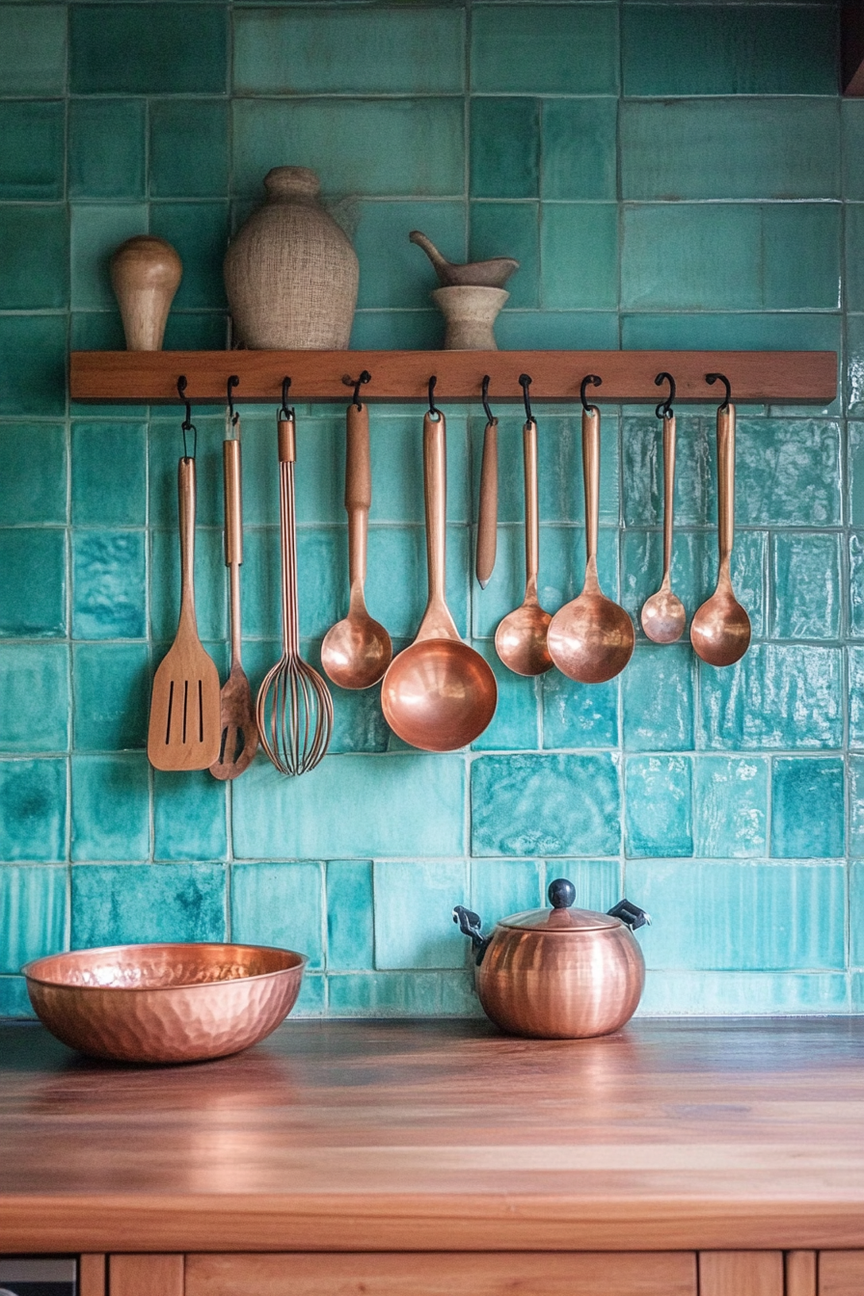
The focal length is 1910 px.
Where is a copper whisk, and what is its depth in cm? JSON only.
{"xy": [290, 678], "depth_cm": 168.6}
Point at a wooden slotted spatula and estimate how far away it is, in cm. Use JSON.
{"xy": [185, 667], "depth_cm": 168.0}
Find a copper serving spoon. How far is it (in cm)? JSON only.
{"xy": [591, 614], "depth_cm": 168.6}
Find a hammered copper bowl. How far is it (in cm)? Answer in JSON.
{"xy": [165, 998], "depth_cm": 148.6}
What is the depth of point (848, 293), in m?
1.722
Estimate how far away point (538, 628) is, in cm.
169.2
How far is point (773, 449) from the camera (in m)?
1.717
